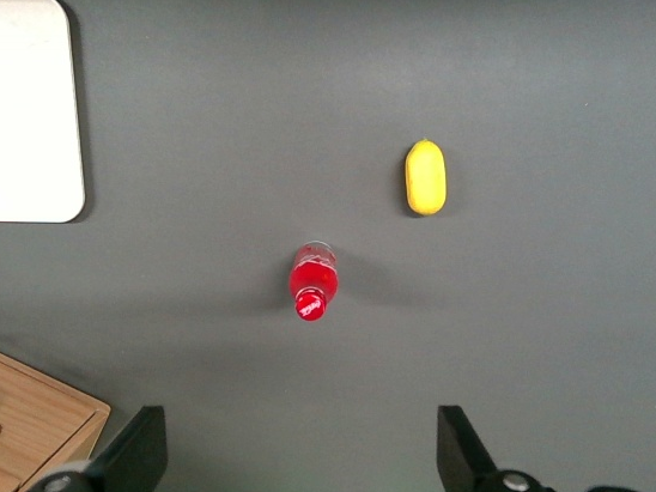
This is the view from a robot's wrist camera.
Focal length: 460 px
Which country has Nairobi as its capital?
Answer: Kenya
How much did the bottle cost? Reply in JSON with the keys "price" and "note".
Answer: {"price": null, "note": "The price can't be told from the photo."}
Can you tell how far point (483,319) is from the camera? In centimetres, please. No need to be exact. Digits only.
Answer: 61
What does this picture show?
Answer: A gray surface with a red bottle, a yellow oblong object, part of a white rectangular item and part of a wooden item, with dark gripper fingers at the bottom edge.
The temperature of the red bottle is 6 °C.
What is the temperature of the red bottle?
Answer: 6 °C
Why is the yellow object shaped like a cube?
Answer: It isn't a cube; it's oblong and rounded.
